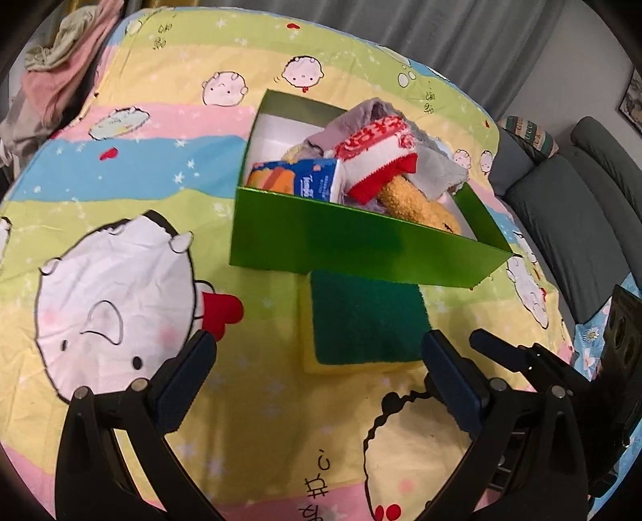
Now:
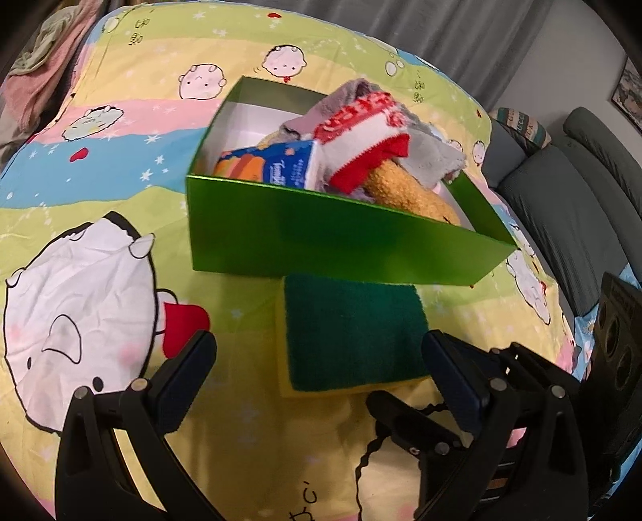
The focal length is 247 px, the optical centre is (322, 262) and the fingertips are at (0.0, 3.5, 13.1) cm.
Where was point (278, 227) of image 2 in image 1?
[307, 231]
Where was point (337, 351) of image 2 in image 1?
[353, 334]
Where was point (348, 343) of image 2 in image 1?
[362, 328]
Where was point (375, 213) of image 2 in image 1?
[387, 222]
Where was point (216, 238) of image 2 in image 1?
[251, 239]
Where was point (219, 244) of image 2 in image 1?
[253, 244]
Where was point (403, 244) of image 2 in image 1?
[409, 249]
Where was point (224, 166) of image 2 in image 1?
[257, 177]
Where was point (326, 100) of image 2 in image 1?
[344, 117]
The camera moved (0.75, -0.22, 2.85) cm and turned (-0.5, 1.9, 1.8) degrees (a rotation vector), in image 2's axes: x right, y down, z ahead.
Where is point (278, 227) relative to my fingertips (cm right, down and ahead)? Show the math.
Same point in image 1: (307, 231)
Lens distortion: small
With the camera's turn undone = (307, 231) rotated by (0.5, -1.9, -1.8) degrees = (298, 229)
Disparity in x = 298 - 278 = 20 px
Pixels from centre = 298 - 322 = -24 px
Depth = (focal length · move right - pixels from centre · move ahead) / disparity = (247 · 0.75 - (-24) · 2.85) / 20 = (185.25 - (-68.4)) / 20 = 253.65 / 20 = 12.7 cm
Right of the camera = (x - centre x) · depth / focal length = (278 - 322) · 12.7 / 247 = -2.3 cm
Down from the camera = (y - centre y) · depth / focal length = (227 - 262) · 12.7 / 247 = -1.8 cm
From the fingertips = (right, down, depth) - fingertips = (-2.3, -1.8, 12.7) - (0.0, 3.5, 13.1) = (-2.3, -5.3, -0.4) cm
Is that point where the fingertips would close? no
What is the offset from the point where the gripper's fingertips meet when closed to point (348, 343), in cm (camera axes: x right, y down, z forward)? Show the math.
Same point in image 1: (362, 328)
Lens distortion: small
With the camera's turn undone = (362, 328) rotated by (0.5, -1.9, -1.8) degrees = (356, 324)
Disparity in y = 324 - 343 = -19 px
Pixels from centre = 324 - 262 = 62 px
Depth = (focal length · move down - pixels from centre · move ahead) / disparity = (247 · (-0.22) - 62 · 2.85) / (-19) = (-54.34 - 176.7) / (-19) = -231.04 / (-19) = 12.2 cm
Right of the camera ≈ 1.4 cm
Down from the camera ≈ 4.2 cm
From the fingertips = (right, down, depth) - fingertips = (1.4, 4.2, 12.2) - (0.0, 3.5, 13.1) = (1.4, 0.7, -0.9) cm
Is that point where the fingertips would close? yes
